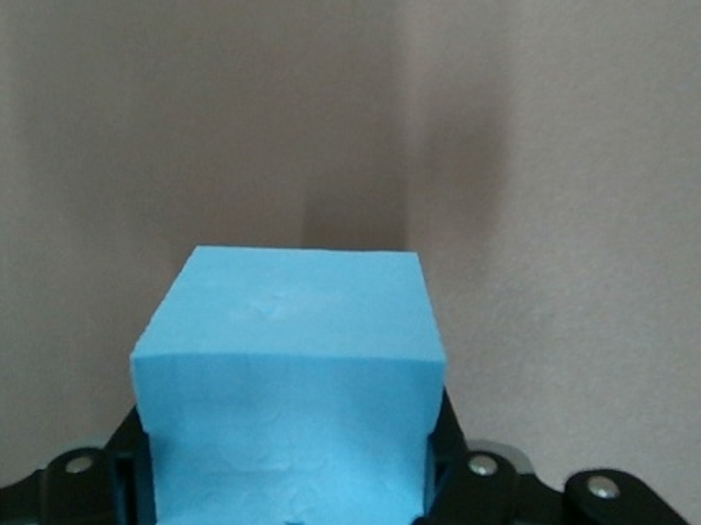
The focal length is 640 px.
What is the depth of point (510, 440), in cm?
19.8
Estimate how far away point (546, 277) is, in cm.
18.7
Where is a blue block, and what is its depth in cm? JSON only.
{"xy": [290, 363], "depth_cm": 11.7}
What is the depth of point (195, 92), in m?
0.192
